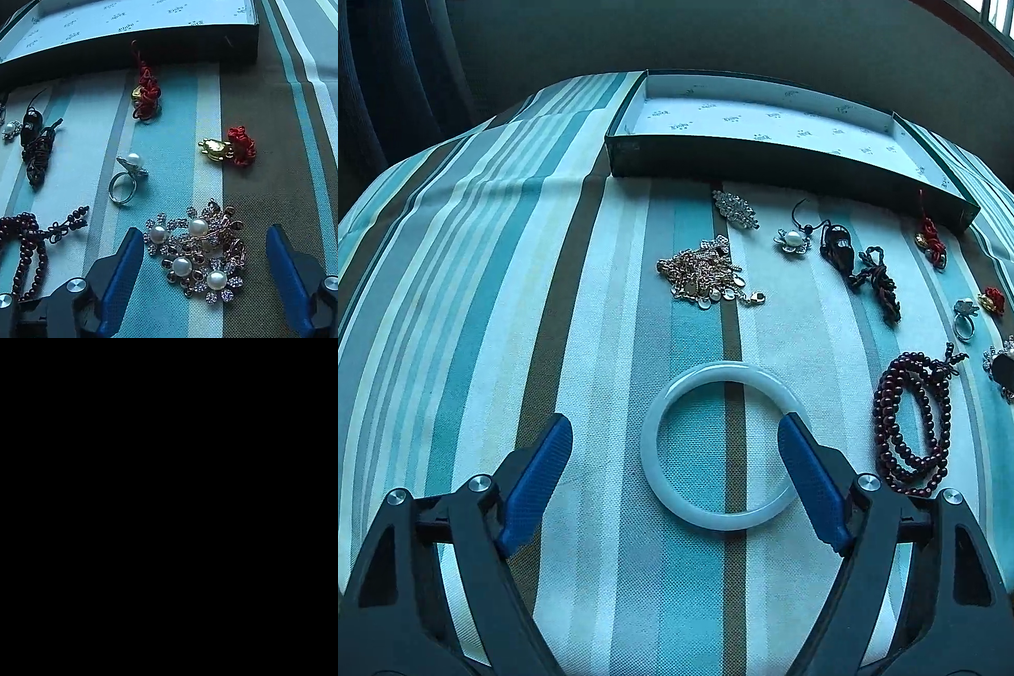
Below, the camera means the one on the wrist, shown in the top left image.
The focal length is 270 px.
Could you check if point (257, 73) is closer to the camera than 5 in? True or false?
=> False
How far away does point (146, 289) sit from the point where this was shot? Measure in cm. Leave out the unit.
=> 12.2
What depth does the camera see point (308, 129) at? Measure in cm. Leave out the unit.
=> 14.9
